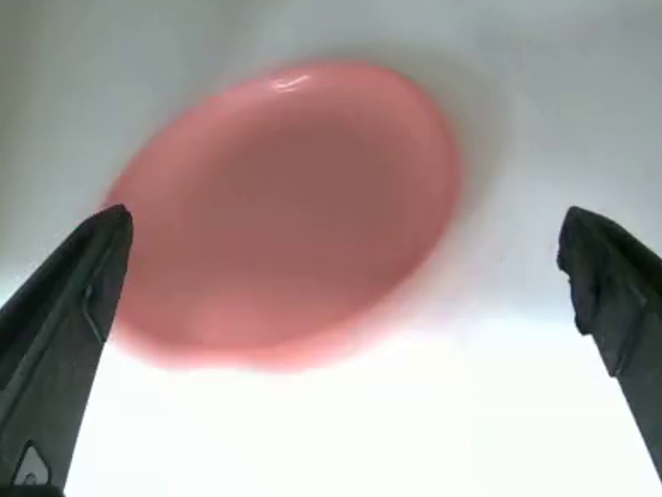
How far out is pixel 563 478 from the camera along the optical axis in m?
0.152

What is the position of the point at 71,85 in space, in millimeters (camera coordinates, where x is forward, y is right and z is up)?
(325, -155, 98)

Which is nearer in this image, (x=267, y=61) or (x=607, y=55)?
(x=607, y=55)

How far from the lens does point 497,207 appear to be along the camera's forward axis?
19.7 cm

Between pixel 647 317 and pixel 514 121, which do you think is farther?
pixel 514 121

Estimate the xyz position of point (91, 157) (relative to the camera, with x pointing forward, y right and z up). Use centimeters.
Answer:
(28.4, -12.4, 4.7)

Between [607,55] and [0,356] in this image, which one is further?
[607,55]

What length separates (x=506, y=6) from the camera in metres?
0.242

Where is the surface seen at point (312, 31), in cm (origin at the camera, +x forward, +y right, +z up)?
(27.7, -0.9, 10.9)

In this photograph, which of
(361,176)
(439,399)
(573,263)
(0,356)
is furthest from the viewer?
(361,176)

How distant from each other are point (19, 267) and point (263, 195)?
12.7cm

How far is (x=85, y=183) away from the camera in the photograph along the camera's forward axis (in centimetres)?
27.7

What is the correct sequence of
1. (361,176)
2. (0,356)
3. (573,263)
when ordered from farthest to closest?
(361,176)
(573,263)
(0,356)

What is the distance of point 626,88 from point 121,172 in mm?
220

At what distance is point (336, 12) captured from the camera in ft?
0.913

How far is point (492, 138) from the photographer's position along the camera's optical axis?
0.211m

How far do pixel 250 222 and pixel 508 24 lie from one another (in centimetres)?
13.8

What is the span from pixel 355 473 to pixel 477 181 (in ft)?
0.358

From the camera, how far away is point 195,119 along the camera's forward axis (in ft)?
0.874

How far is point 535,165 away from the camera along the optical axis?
7.88 inches

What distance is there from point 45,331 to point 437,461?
0.392 feet

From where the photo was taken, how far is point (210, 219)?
248 mm
